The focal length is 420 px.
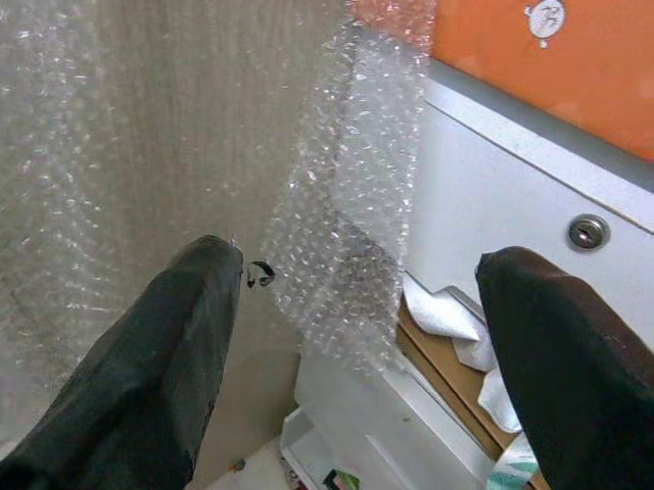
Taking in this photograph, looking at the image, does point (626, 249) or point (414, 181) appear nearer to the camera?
point (626, 249)

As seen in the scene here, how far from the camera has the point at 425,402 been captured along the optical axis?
411 mm

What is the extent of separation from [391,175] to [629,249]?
0.482 ft

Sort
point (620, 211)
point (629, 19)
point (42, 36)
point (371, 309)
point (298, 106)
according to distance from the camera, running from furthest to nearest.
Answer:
point (371, 309), point (298, 106), point (620, 211), point (629, 19), point (42, 36)

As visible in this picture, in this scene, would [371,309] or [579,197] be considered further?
[371,309]

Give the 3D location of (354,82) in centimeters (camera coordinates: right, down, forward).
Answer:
(1.9, -11.1, 28.8)

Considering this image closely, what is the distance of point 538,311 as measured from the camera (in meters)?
0.075

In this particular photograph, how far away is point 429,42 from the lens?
9.83 inches

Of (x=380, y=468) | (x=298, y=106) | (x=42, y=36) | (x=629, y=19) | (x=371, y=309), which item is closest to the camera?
(x=42, y=36)

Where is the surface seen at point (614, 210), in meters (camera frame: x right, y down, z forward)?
(0.156, -0.017, 0.226)

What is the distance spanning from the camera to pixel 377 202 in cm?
31.1

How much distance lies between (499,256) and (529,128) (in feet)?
0.593

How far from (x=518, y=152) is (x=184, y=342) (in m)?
0.244

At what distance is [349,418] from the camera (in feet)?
1.810

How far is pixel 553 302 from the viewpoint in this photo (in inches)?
2.82

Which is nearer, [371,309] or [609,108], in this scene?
[609,108]

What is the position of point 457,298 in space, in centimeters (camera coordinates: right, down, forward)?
(10.5, 4.6, 33.7)

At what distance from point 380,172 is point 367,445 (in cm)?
40.2

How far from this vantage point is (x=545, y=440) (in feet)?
0.245

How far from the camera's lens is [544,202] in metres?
0.253

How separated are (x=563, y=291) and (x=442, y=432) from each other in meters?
0.386

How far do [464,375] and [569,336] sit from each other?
330 mm

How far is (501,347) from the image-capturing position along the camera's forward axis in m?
0.092
